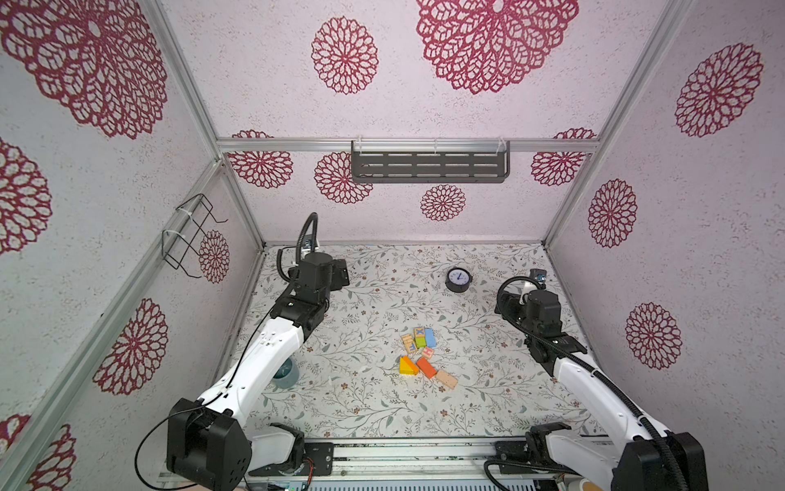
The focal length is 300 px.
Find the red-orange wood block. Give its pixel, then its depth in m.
(424, 365), 0.914 m
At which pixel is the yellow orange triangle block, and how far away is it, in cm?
(406, 367), 88.5 cm
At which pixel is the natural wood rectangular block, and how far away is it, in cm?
(443, 376), 88.6 cm
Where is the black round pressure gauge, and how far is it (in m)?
(458, 280), 1.086 m
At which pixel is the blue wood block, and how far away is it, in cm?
(431, 340), 95.5 cm
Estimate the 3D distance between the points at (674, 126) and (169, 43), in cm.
122.8
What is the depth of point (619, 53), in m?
0.783
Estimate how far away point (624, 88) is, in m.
0.836
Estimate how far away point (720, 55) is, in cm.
62.6
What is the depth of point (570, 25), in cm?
73.6
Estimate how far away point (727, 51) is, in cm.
61.3
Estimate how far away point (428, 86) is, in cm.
83.5
